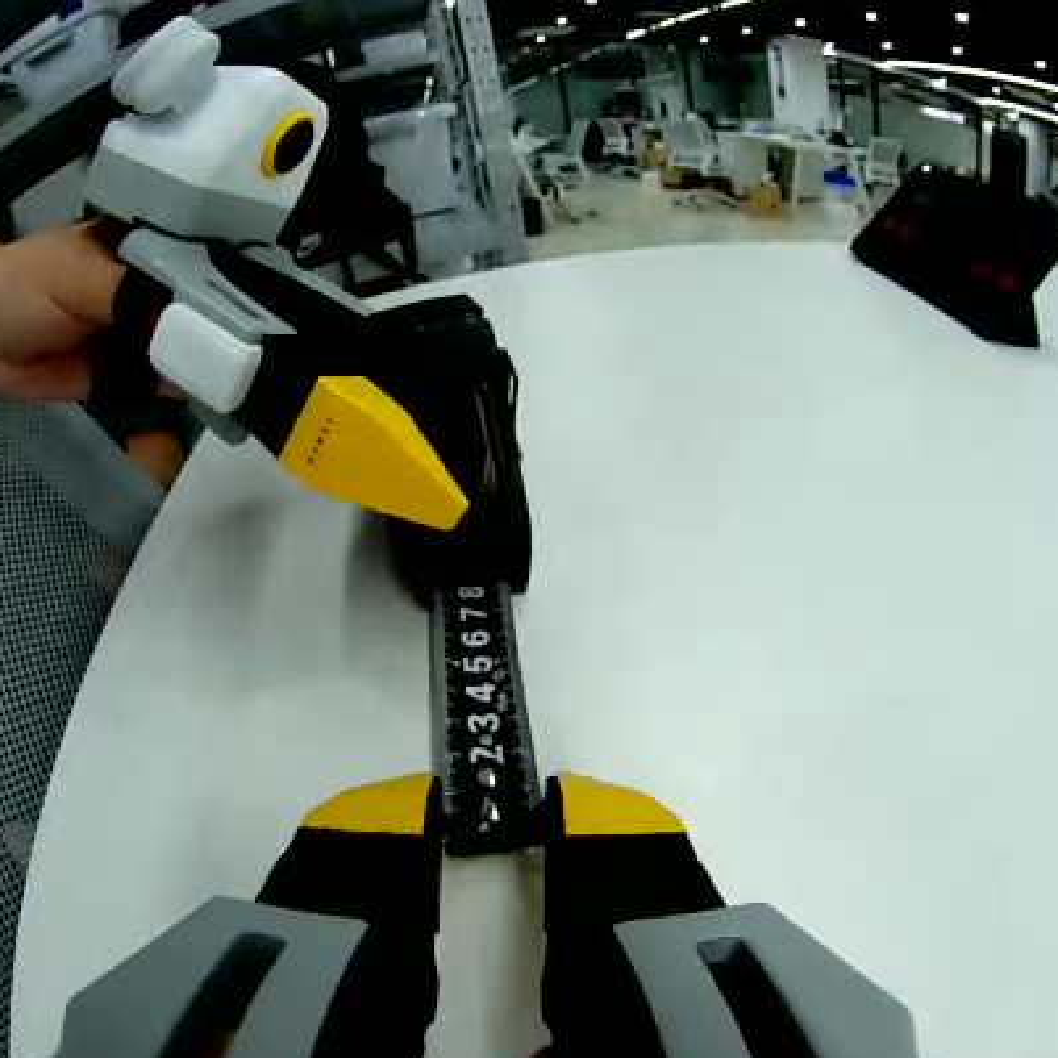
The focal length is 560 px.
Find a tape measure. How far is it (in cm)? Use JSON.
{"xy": [482, 738], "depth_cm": 12.0}
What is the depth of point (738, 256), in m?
0.448
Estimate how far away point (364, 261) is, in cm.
102.9
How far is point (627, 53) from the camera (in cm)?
418.5
